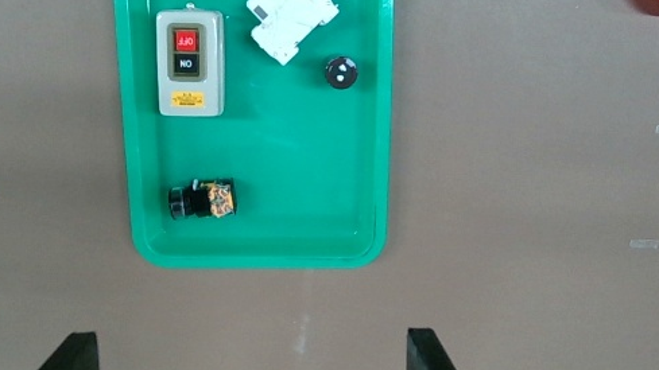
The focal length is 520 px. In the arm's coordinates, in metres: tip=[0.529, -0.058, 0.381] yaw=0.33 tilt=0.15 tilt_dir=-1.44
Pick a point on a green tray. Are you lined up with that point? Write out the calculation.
Green tray: pixel (383, 84)
Going straight down, the gripper lands at: (289, 115)
Gap right in the image ≈ 0.092 m
Gap up in the image ≈ 0.034 m
Image right, in the arm's axes = (cos(yaw), sin(yaw)) = (cos(0.33), sin(0.33)) = (0.946, 0.324)
Image up, in the arm's axes = (-sin(yaw), cos(yaw)) = (-0.324, 0.946)
Move = gap right × image right + gap up × image up = 0.092 × (0.946, 0.324) + 0.034 × (-0.324, 0.946) = (0.076, 0.062) m
Target = tip + move = (0.529, -0.058) + (0.076, 0.062) = (0.605, 0.004) m
Distance to move = √(0.076² + 0.062²) = 0.098 m
Lined up (within 0.02 m)? 0.098 ≥ 0.02, so no
